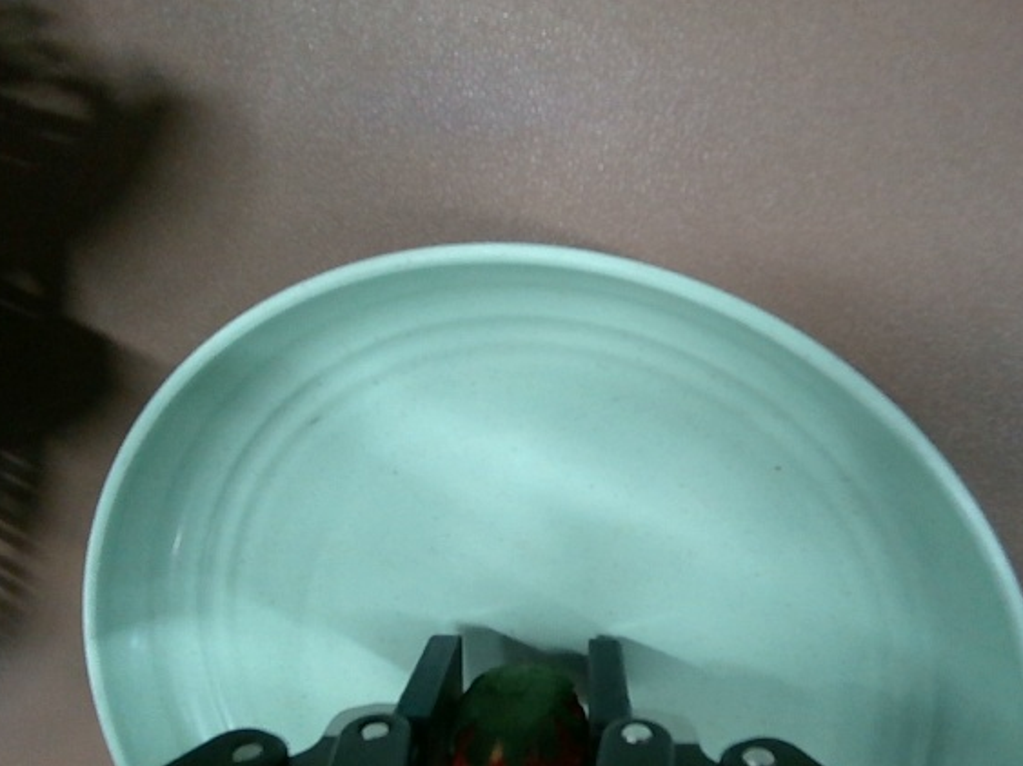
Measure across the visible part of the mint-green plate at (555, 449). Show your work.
Actual span: about 17.3 cm
Edges: (106, 489), (1017, 582)
Span in the image = sqrt((1017 - 106)^2 + (582 - 489)^2) = 916 px
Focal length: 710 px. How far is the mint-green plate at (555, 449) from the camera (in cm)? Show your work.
Distance = focal length * actual span / span in the image = 710 * 17.3 / 916 = 13.4 cm
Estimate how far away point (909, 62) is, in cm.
12.2
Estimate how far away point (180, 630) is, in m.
0.167
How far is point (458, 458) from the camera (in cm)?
15.4
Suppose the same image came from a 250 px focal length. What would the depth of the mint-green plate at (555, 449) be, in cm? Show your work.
Distance = focal length * actual span / span in the image = 250 * 17.3 / 916 = 4.7 cm
